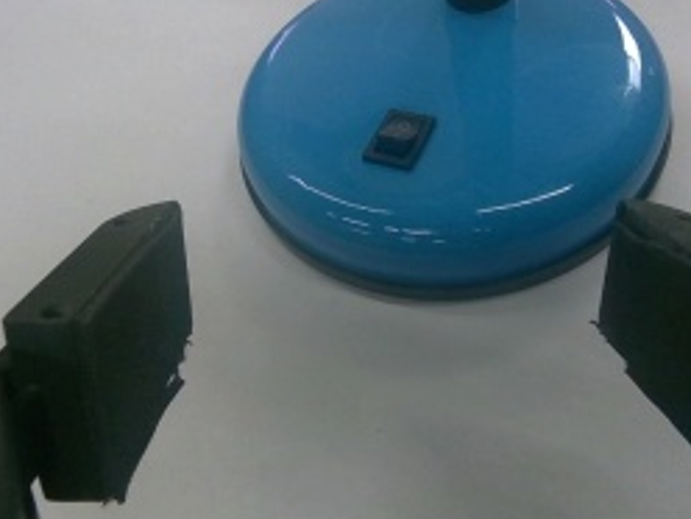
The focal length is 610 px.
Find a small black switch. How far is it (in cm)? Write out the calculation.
Position in the image: (399, 138)
Opposite edges: (379, 129), (421, 150)
Size in the image = sqrt((421 - 379)**2 + (150 - 129)**2) = 47 px
Physical size ~ 1.4 cm
Depth = focal length * physical size / size in the image = 610 * 1.4 / 47 = 18.2 cm
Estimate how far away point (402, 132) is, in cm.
17.8
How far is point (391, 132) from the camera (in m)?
0.178
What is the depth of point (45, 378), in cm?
6.9
